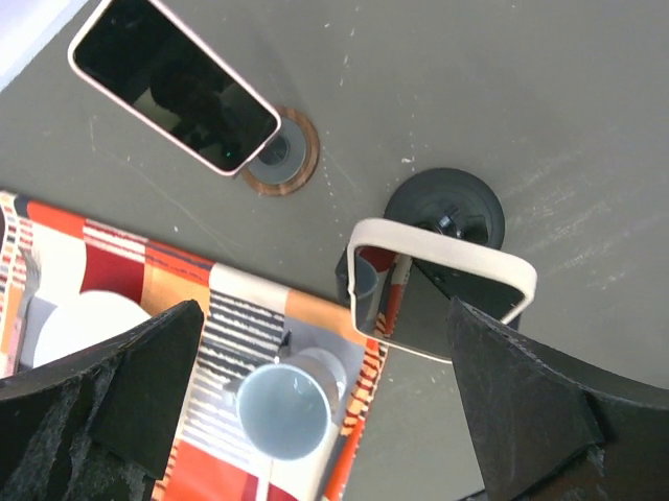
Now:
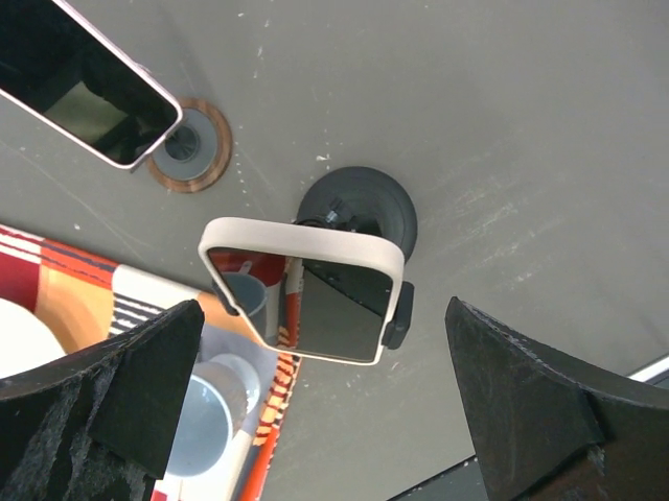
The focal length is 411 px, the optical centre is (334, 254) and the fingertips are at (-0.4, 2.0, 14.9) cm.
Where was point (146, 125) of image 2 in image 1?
[247, 135]
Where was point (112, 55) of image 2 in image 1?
[225, 74]
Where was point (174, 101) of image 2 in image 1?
[274, 112]
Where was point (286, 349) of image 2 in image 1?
[381, 336]
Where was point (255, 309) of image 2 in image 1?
[365, 293]
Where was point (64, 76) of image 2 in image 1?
[180, 93]
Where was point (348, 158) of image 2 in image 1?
[433, 159]
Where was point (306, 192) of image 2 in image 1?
[393, 194]
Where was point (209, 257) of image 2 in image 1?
[355, 253]
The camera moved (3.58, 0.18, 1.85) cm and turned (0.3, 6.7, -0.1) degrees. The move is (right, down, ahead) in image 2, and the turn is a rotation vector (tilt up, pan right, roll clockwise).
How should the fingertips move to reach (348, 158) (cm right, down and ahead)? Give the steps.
Same point in image 1: (433, 159)
Lens distortion: small
With the camera's turn undone = (433, 159) rotated by (-0.3, -6.7, 0.1) degrees = (383, 163)
Parallax in x = 383 − 348 = 35 px
Pixels from centre = 383 − 334 = 49 px
Depth = (focal length × move right − pixels from centre × move ahead) ÷ parallax = (411 × 3.58 − 49 × 1.85) ÷ 35 = (1471.38 − 90.65) ÷ 35 = 1380.73 ÷ 35 = 39.4 cm
Right of the camera = (x − centre x) × depth ÷ focal length = (348 − 334) × 39.4 ÷ 411 = 1.3 cm
Down from the camera = (y − centre y) × depth ÷ focal length = (158 − 254) × 39.4 ÷ 411 = -9.2 cm
Offset = (right, down, depth) − fingertips = (1.3, -9.2, 39.4) − (-0.4, 2.0, 14.9) = (1.7, -11.2, 24.5) cm
Is that point where the fingertips would close? no
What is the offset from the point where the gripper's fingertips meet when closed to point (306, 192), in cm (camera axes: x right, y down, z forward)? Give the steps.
Same point in image 1: (393, 194)
Lens distortion: small
With the camera's turn undone = (393, 194) rotated by (-0.3, -6.7, 0.1) degrees = (345, 197)
Parallax in x = 345 − 306 = 39 px
Pixels from centre = 345 − 334 = 11 px
Depth = (focal length × move right − pixels from centre × move ahead) ÷ parallax = (411 × 3.58 − 11 × 1.85) ÷ 39 = (1471.38 − 20.35) ÷ 39 = 1451.03 ÷ 39 = 37.2 cm
Right of the camera = (x − centre x) × depth ÷ focal length = (306 − 334) × 37.2 ÷ 411 = -2.5 cm
Down from the camera = (y − centre y) × depth ÷ focal length = (192 − 254) × 37.2 ÷ 411 = -5.6 cm
Offset = (right, down, depth) − fingertips = (-2.5, -5.6, 37.2) − (-0.4, 2.0, 14.9) = (-2.1, -7.6, 22.3) cm
Is that point where the fingertips would close? no
